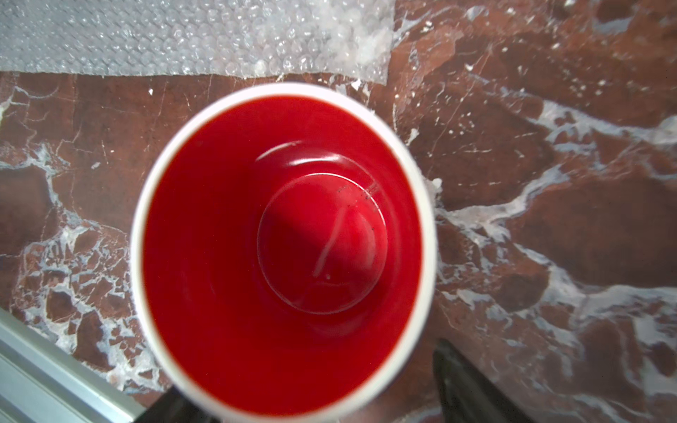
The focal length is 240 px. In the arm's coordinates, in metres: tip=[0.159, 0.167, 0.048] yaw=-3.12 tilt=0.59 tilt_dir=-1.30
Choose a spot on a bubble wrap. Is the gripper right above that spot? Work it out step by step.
Bubble wrap: at (245, 38)
Spot straight below the gripper: (344, 315)
Error right in the picture ≈ -0.067 m
Error up in the picture ≈ 0.167 m
Picture right, in the arm's axes = (cos(yaw), sin(yaw)) = (cos(-3.12), sin(-3.12)) = (-1.000, -0.022)
Picture up, in the arm's axes = (-sin(yaw), cos(yaw)) = (0.022, -1.000)
Move = error right × picture right + error up × picture up = -0.067 × (-1.000, -0.022) + 0.167 × (0.022, -1.000) = (0.071, -0.166) m
Target = tip + move = (0.159, 0.167) + (0.071, -0.166) = (0.230, 0.001) m
Distance to move = √(0.071² + (-0.166)²) = 0.181 m
Lined up (within 0.02 m)? 0.181 ≥ 0.02, so no
